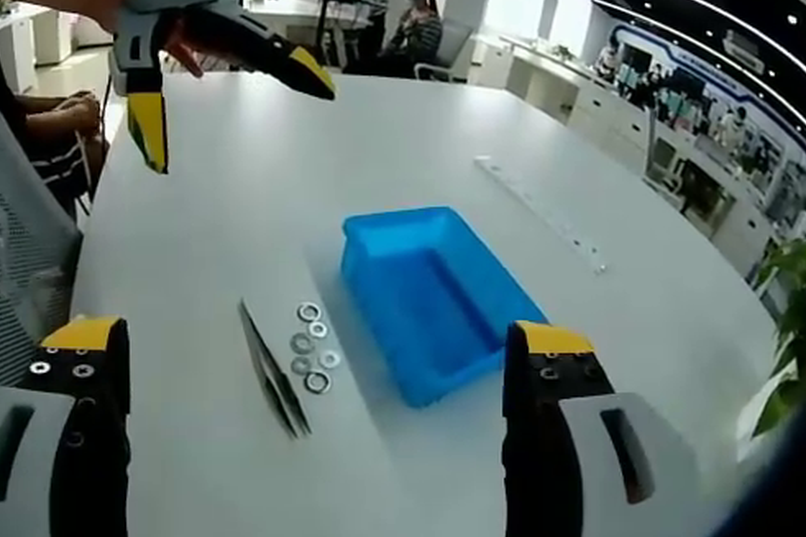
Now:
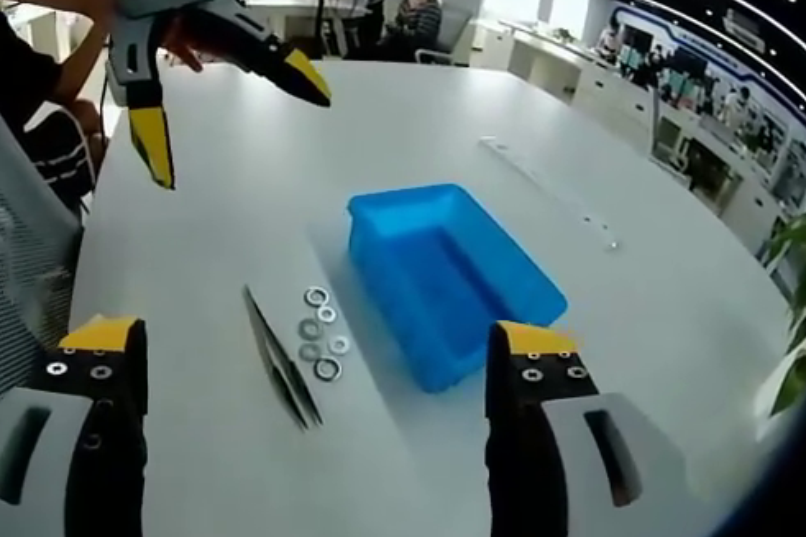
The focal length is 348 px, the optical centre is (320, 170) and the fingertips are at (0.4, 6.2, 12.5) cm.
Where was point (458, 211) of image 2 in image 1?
[450, 233]
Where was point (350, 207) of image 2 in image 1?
[345, 227]
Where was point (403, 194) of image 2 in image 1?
[396, 216]
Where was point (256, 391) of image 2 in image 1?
[249, 401]
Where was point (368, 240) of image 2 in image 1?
[361, 260]
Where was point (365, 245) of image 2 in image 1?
[358, 264]
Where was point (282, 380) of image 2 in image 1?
[274, 391]
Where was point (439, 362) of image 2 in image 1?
[425, 378]
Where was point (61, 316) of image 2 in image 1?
[59, 321]
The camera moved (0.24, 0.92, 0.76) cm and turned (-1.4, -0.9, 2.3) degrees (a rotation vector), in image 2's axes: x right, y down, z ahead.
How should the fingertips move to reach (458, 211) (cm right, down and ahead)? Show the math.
Match in image 1: (450, 233)
Lens distortion: small
Without the rotation = (450, 233) rotated by (1.4, 0.9, -2.3) degrees = (458, 219)
Disparity in y = 219 - 211 = 8 px, too small to triangulate
Depth by eye ≈ 31.6 cm
Right of the camera ≈ 13.4 cm
Down from the camera ≈ 4.0 cm
From the fingertips = (right, down, depth) - fingertips = (13.4, 4.0, 31.6) - (0.4, 6.2, 12.5) = (13.0, -2.2, 19.1) cm
Between the fingers? no
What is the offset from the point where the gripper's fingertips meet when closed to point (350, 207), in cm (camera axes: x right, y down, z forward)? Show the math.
Match in image 1: (345, 227)
Lens distortion: small
Without the rotation = (345, 227) rotated by (1.4, 0.9, -2.3) degrees = (352, 217)
Disparity in y = 217 - 207 = 10 px
Pixels from centre = 217 - 170 = 47 px
Depth = (focal length * move down - pixels from centre * move ahead) / disparity = (348 * 0.92 - 47 * 0.76) / 10 = (320.16 - 35.72) / 10 = 284.44 / 10 = 28.4 cm
Right of the camera = (x - centre x) * depth / focal length = (350 - 320) * 28.4 / 348 = 2.4 cm
Down from the camera = (y - centre y) * depth / focal length = (207 - 170) * 28.4 / 348 = 3.0 cm
From the fingertips = (right, down, depth) - fingertips = (2.4, 3.0, 28.4) - (0.4, 6.2, 12.5) = (2.0, -3.2, 15.9) cm
Between the fingers? no
